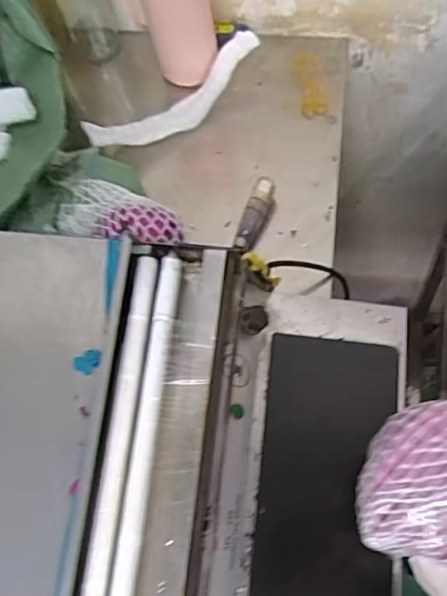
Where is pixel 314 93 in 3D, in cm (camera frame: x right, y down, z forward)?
(13.2, -23.9, 75.8)

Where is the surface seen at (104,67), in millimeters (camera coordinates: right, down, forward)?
(-142, -271, 840)

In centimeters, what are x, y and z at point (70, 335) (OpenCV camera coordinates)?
(-12.3, 4.4, 45.6)

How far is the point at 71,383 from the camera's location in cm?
42.8

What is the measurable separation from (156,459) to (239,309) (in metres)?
0.167

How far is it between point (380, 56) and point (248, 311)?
1.591 feet

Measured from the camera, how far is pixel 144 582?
0.326 m

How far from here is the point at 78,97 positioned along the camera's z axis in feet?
2.950

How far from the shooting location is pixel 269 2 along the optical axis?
2.566ft

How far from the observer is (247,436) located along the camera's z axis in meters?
0.436

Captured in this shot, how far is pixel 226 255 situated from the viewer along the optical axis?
47.1 cm

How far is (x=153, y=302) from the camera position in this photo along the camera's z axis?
1.502ft

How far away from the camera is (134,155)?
0.732 m

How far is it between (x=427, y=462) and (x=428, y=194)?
2.594ft

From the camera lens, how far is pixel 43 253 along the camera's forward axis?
496mm
